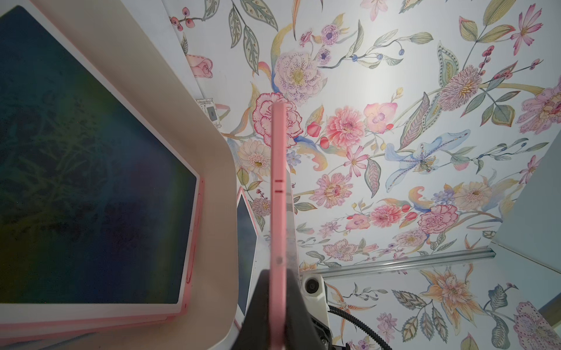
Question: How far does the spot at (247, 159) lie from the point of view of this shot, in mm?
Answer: Approximately 600 mm.

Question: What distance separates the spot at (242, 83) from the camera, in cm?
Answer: Its depth is about 47.7 cm.

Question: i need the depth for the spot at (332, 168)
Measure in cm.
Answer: Close to 62.1 cm.

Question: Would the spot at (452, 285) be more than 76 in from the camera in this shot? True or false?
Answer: False.

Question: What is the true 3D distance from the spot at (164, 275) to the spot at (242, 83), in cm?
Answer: Straight line: 40.4 cm.

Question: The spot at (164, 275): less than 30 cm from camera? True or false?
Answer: True.

